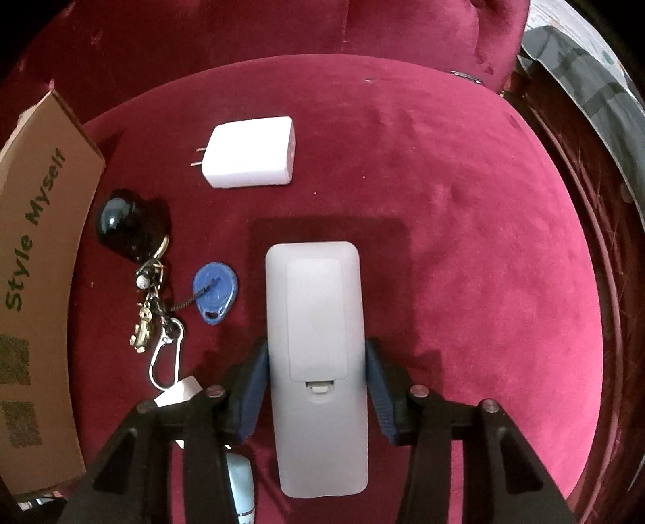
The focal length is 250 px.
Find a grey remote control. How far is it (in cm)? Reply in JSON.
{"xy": [315, 290], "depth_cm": 10.7}
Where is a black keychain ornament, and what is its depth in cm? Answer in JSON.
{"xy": [121, 224], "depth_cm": 10.1}
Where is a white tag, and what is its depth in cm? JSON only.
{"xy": [179, 391], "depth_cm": 9.7}
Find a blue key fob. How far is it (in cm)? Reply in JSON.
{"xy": [216, 292], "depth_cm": 12.4}
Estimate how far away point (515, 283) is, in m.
0.129
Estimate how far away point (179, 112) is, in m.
0.175
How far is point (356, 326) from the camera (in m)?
0.106
